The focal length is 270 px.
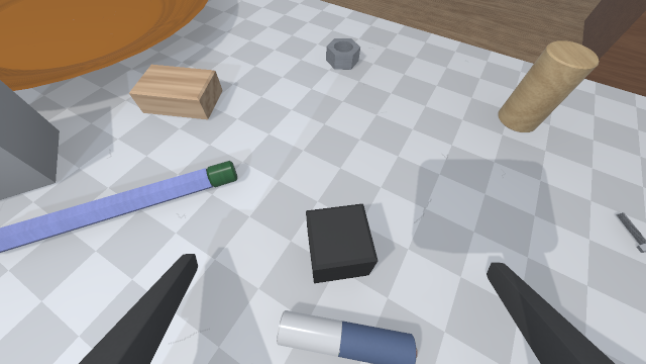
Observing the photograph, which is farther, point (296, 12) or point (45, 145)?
point (296, 12)

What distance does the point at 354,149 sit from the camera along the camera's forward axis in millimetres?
140

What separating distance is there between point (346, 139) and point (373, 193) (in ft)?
0.117

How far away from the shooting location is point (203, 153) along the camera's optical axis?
0.137 meters

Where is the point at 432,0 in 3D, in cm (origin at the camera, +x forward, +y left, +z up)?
(152.6, -62.5, 103.5)

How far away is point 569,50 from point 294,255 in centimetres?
15.3

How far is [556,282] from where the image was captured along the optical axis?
0.105 metres

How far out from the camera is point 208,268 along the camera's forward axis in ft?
0.347

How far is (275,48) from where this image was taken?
18.9 cm

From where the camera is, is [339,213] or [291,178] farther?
[291,178]

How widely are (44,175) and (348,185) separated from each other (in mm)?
137

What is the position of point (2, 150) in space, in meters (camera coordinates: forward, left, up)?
(0.104, 0.125, 0.012)

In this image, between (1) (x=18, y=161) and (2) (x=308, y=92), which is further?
(2) (x=308, y=92)

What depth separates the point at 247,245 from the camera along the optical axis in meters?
0.111

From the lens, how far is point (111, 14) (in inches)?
7.96

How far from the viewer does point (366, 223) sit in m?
0.094

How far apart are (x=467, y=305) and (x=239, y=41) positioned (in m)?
0.208

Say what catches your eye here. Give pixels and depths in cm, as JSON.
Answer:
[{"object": "block", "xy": [340, 243], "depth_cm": 9.0}, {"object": "plate", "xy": [81, 35], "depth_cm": 18.6}, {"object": "bolt", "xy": [633, 232], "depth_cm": 11.4}, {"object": "nut", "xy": [340, 58], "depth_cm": 17.0}, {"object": "pencil", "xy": [114, 205], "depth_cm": 11.0}, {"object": "cylinder", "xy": [547, 85], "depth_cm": 12.5}]
